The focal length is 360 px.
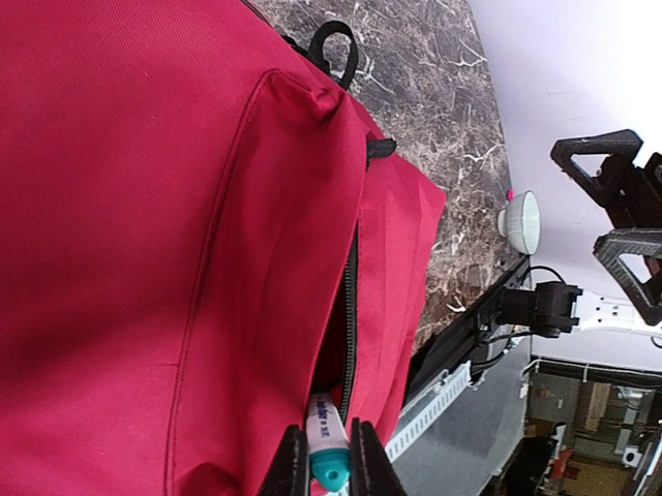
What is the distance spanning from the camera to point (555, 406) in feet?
11.100

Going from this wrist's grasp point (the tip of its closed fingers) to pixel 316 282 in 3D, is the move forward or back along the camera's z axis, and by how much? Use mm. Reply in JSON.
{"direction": "forward", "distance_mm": 33}

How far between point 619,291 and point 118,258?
0.822 meters

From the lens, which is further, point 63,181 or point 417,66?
point 417,66

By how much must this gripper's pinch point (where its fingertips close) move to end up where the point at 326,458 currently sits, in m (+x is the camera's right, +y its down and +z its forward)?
(-0.001, -0.006, -0.021)

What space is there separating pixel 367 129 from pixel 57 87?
0.149 m

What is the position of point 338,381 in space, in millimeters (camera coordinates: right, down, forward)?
(7, 58, 148)

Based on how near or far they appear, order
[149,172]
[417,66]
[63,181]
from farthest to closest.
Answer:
[417,66] > [149,172] > [63,181]

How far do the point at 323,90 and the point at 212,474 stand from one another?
0.628 feet

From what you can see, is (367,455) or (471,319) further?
(471,319)

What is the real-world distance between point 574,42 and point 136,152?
0.770 meters

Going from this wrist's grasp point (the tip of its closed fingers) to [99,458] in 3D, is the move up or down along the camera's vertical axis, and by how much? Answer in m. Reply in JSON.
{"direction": "down", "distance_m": 0.037}

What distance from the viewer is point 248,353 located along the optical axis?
0.133m

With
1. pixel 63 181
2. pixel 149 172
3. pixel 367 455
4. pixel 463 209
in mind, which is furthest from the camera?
pixel 463 209

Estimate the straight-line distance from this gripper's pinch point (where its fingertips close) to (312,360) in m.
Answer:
0.033

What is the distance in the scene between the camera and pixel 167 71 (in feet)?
0.425

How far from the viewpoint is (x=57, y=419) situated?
0.104 metres

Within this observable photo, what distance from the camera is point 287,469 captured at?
6.6 cm

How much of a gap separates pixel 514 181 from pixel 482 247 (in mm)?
261

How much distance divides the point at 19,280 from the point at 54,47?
0.090 m

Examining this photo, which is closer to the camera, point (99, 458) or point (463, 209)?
point (99, 458)

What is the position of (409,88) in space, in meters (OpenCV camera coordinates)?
(0.108, -0.201, 0.403)

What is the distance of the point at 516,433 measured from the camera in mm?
747

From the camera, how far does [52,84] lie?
3.85 inches

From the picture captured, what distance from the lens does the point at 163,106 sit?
0.433ft

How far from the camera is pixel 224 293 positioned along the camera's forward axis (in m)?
0.148

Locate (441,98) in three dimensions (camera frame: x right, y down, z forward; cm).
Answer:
(16.9, -21.3, 45.3)
